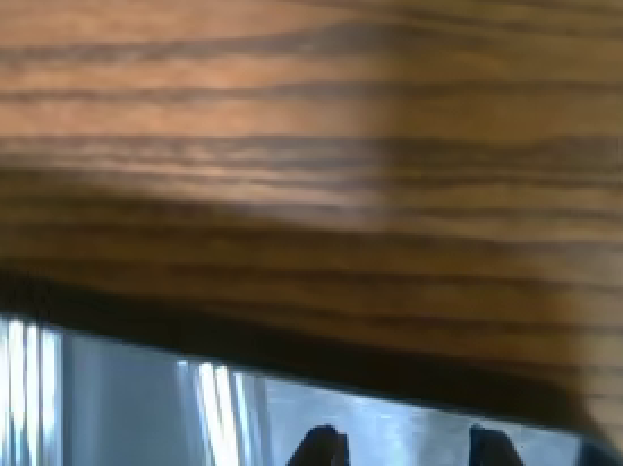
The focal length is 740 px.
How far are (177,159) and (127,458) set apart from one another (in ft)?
0.262

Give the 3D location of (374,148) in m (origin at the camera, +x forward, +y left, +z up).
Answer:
(0.175, -0.015, 0.020)

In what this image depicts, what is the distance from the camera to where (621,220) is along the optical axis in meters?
0.163

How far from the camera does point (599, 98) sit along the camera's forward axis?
0.527 ft

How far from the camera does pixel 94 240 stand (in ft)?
0.642

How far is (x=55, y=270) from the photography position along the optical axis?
0.200 meters

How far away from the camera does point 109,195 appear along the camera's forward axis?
0.193 metres

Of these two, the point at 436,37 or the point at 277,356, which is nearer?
the point at 436,37

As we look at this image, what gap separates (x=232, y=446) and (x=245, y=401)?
0.013 m

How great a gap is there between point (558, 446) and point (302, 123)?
9.8 cm

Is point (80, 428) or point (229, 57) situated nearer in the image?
point (229, 57)

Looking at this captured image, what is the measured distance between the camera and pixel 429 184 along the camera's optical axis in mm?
173

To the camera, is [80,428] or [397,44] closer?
[397,44]

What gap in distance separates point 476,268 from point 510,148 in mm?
29

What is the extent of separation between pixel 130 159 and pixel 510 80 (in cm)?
9.4

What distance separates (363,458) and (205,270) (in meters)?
0.062

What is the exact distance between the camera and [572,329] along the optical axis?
16.9 cm

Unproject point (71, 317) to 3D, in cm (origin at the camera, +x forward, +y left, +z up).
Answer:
(20.0, 6.1, -2.2)

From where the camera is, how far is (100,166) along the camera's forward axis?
0.192 metres

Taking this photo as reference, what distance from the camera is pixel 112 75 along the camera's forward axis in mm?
188

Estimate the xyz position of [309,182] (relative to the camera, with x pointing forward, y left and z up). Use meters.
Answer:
(0.180, 0.000, 0.012)
